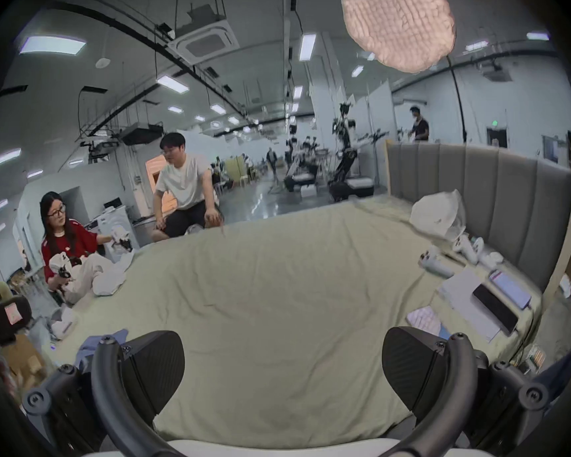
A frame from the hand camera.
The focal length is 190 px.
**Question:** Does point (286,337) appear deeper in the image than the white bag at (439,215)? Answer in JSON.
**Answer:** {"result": false}

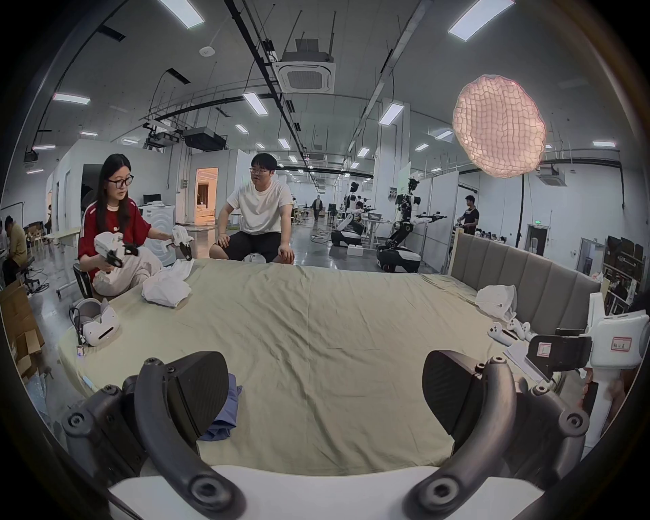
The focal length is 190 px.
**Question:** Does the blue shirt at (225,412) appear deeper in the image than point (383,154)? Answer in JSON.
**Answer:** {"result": false}

